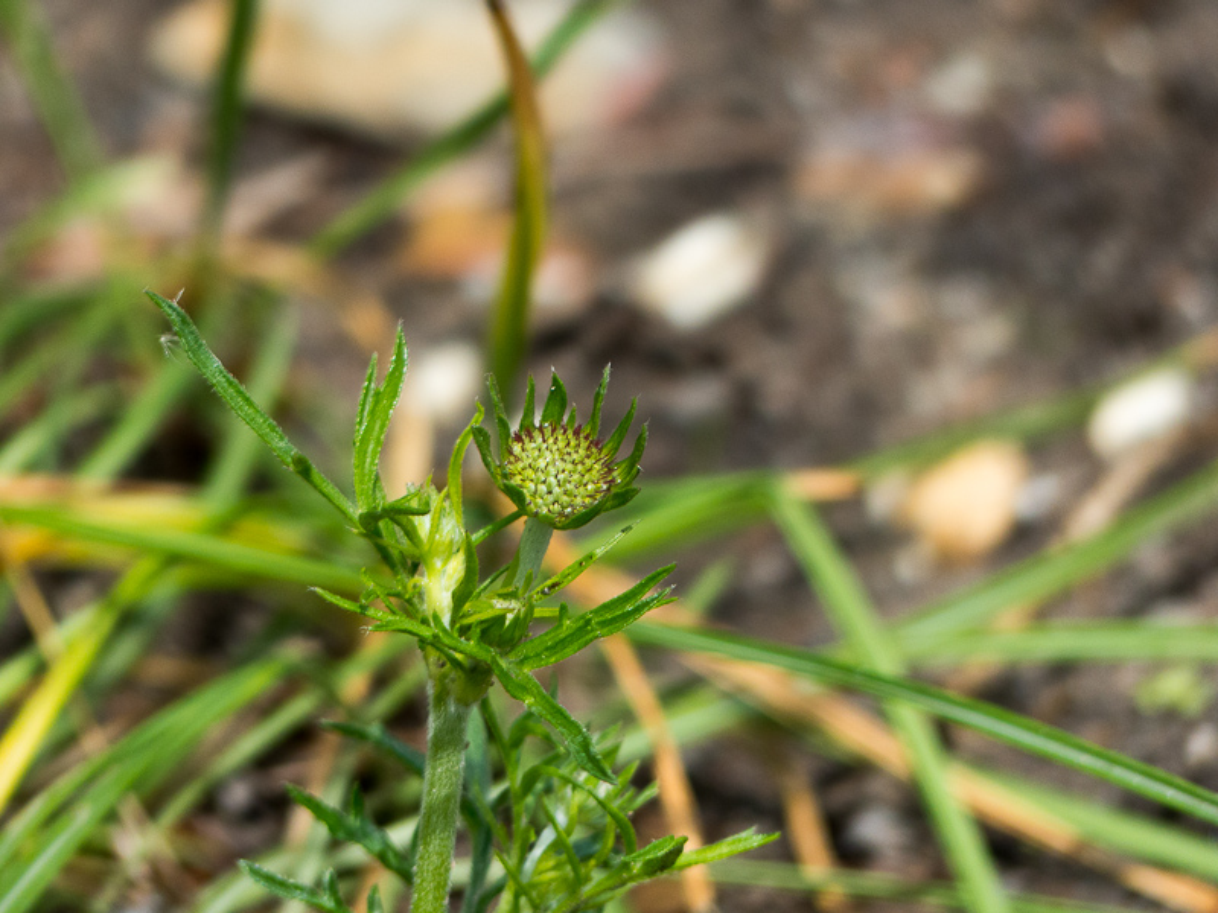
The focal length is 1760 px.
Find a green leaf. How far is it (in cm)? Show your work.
Location: (248, 407)
Edge pixels: (148, 291), (352, 522)
Size in pixels = sqrt((352 - 148)^2 + (522 - 291)^2) = 308 px
True size: about 2.8 cm
Depth = focal length * true size / size in pixels = 1760 * 2.8 / 308 = 16.0 cm
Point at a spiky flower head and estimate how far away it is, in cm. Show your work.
Location: (561, 458)
Edge pixels: (474, 429), (637, 489)
Size in pixels = sqrt((637 - 474)^2 + (489 - 429)^2) = 174 px
True size: about 1.6 cm
Depth = focal length * true size / size in pixels = 1760 * 1.6 / 174 = 16.2 cm
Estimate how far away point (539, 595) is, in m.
0.163
